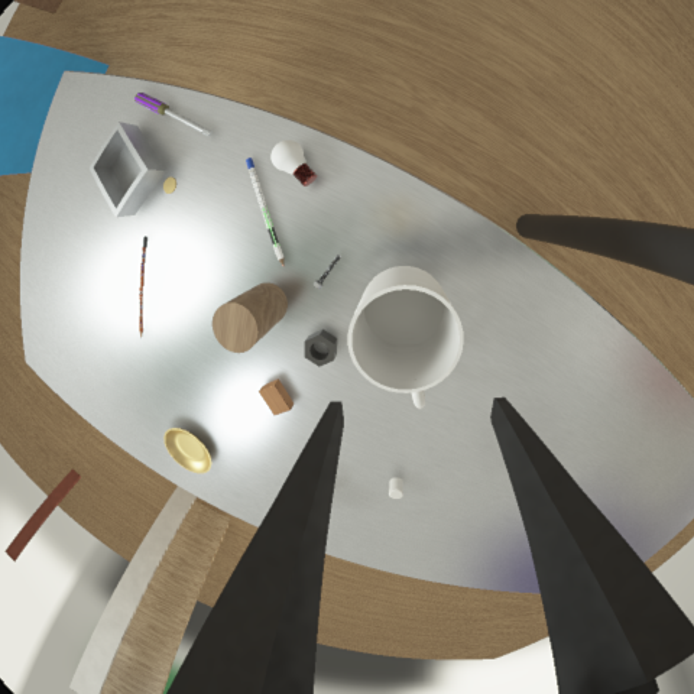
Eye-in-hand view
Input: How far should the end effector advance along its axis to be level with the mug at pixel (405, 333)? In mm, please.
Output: approx. 193 mm
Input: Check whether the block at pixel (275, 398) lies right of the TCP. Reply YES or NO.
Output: NO
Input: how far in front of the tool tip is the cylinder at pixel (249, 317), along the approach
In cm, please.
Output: approx. 12.1 cm
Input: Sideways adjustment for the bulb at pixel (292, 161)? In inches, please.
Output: left 4.0 in
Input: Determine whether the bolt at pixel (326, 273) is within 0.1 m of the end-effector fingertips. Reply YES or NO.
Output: NO
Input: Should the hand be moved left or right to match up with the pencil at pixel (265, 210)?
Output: left
